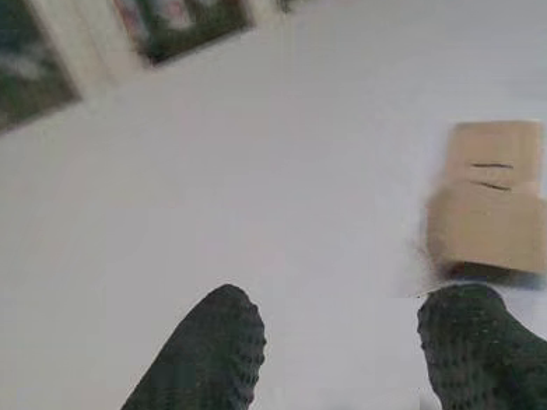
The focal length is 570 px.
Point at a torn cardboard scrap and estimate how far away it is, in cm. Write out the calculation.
Position in the image: (488, 213)
Opposite edges: (432, 198), (540, 198)
Size in the image = 540 - 432 = 108 px
Physical size ≈ 5.7 cm
Depth = focal length * physical size / size in the image = 570 * 5.7 / 108 = 30.1 cm
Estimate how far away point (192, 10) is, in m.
1.029
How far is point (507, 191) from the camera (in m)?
0.317
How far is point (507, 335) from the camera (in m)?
0.074
